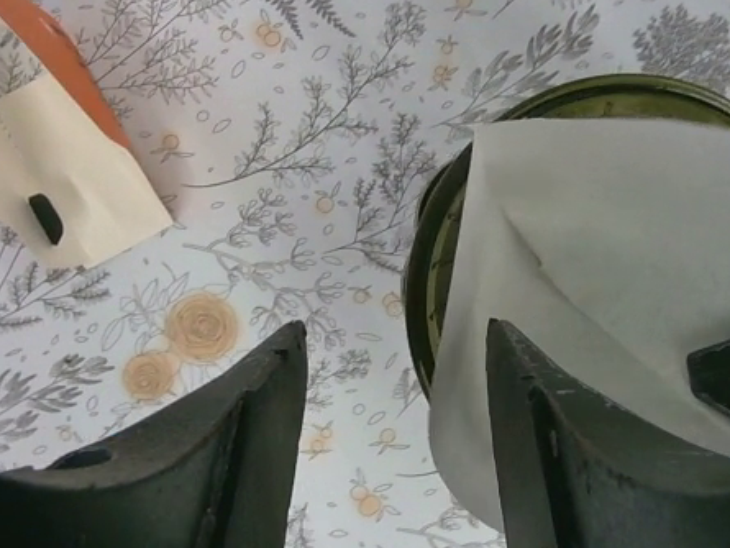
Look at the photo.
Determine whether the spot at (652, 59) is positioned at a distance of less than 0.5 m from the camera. Yes.
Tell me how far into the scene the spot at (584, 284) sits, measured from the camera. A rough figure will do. 17 cm.
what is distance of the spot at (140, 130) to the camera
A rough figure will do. 35 cm.
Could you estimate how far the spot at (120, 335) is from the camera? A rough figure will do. 36 cm.
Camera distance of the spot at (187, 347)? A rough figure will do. 36 cm.
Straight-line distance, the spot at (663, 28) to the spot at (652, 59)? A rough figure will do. 2 cm.
